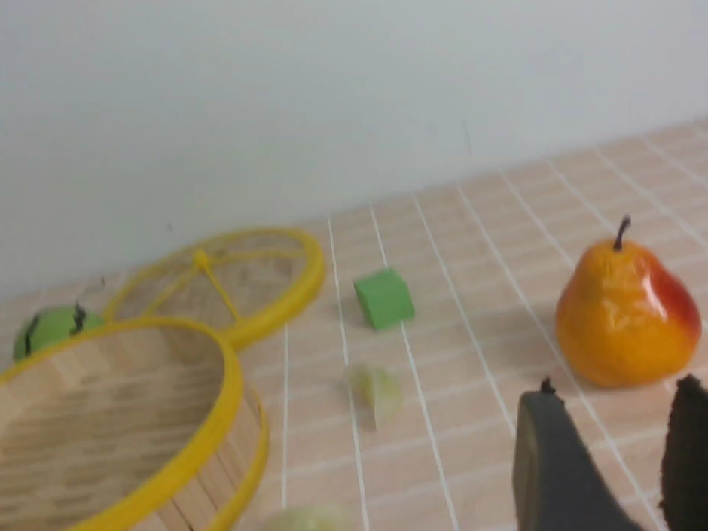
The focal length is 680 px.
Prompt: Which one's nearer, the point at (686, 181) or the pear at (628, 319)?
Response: The pear at (628, 319).

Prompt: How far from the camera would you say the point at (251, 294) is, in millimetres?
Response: About 618 mm.

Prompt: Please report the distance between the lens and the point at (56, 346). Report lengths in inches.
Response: About 20.8 in.

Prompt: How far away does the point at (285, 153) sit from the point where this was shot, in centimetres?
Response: About 72.6 cm.

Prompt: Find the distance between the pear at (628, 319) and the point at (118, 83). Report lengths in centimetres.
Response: About 52.7 cm.

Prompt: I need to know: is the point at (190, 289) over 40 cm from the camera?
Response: Yes.

